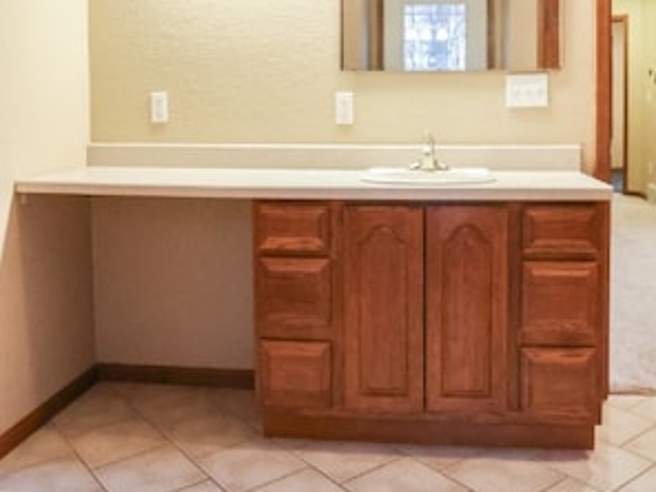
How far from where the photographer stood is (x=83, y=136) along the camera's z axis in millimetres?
2686

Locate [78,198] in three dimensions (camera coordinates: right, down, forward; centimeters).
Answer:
(-92, -19, 272)

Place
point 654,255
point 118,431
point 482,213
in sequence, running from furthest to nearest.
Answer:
point 654,255 > point 118,431 > point 482,213

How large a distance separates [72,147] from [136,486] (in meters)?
1.19

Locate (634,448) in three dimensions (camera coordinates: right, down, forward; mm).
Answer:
(953, 617, 2286)

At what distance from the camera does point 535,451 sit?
2.28 m

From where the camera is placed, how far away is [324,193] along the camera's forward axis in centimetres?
212

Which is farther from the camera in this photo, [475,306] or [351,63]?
[351,63]

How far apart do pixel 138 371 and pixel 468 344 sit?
137cm

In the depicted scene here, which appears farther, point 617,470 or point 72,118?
point 72,118

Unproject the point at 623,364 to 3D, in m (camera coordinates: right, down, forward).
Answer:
(1.22, 0.48, 2.99)

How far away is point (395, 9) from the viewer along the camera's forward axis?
2480 mm

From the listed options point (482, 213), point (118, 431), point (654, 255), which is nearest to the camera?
point (482, 213)

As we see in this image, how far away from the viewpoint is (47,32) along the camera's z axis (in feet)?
7.85

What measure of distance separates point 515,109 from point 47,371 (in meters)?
1.85

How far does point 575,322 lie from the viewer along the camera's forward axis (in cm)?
210

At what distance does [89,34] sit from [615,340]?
2581 millimetres

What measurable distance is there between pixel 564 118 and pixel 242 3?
123 cm

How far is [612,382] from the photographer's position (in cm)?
280

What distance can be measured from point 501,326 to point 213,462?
949 mm

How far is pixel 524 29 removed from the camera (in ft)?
7.94

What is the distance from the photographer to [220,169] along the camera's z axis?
8.67 ft

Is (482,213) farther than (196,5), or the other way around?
(196,5)
